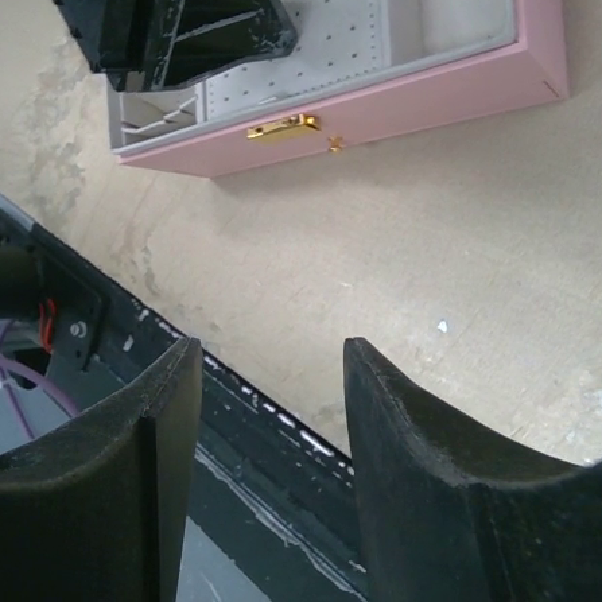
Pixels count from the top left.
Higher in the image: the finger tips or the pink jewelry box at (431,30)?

The pink jewelry box at (431,30).

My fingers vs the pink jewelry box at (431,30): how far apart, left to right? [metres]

Right 0.071 metres.

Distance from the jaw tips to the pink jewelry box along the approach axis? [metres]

0.172 metres.

